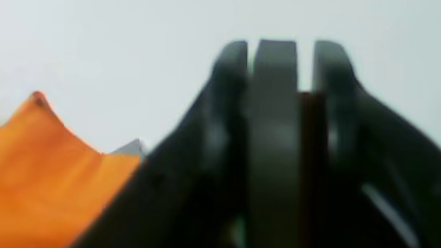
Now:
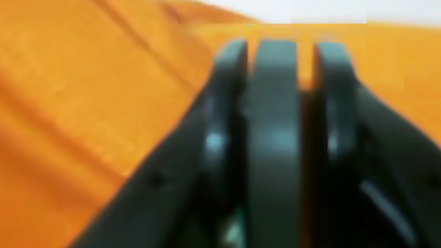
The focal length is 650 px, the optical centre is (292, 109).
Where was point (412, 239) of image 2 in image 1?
on the gripper
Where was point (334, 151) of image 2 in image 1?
on the gripper
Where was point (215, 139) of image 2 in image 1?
on the gripper
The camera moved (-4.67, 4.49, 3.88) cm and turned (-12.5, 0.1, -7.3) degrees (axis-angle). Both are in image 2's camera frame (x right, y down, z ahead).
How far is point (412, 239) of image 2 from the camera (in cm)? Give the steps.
Match in image 1: it moves with the camera, so can't triangulate
Depth ≈ 7.7 cm
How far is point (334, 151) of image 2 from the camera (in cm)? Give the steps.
Match in image 1: it moves with the camera, so can't triangulate
Depth ≈ 9.1 cm
